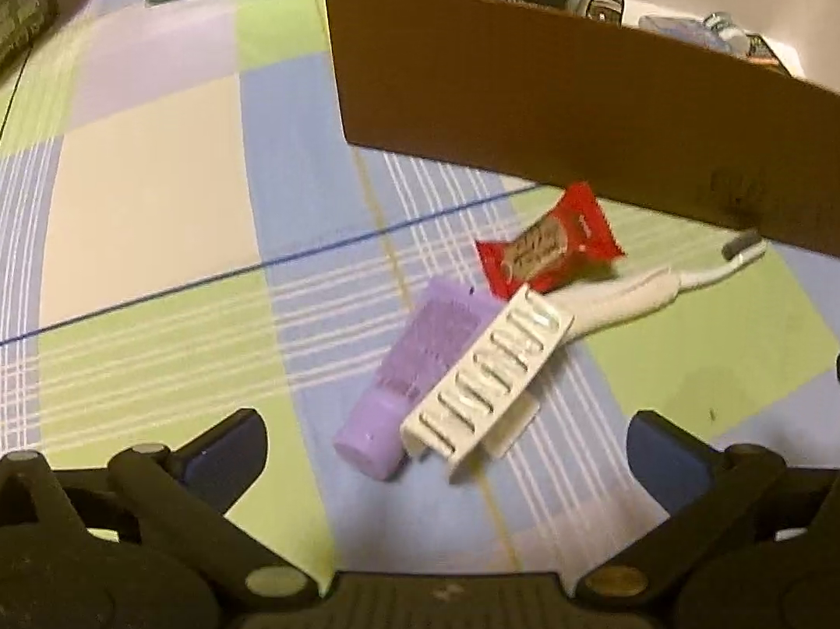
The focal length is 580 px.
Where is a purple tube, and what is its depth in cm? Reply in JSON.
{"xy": [449, 318], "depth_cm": 27.9}
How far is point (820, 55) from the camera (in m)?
0.383
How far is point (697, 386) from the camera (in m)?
0.270
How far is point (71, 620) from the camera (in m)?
0.045
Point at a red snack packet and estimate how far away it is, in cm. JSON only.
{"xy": [548, 255], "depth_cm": 27.9}
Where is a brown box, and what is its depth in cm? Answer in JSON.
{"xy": [535, 93], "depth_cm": 28.1}
